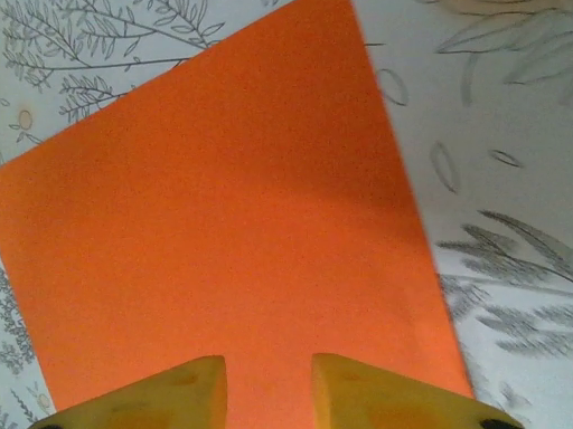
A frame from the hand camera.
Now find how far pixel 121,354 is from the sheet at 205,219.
Estimated: 7.9 centimeters.

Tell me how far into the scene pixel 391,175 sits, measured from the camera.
11.9 centimeters from the camera.

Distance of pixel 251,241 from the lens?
It's roughly 14.2 centimeters from the lens.

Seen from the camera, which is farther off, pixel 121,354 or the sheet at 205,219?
The more distant is pixel 121,354.

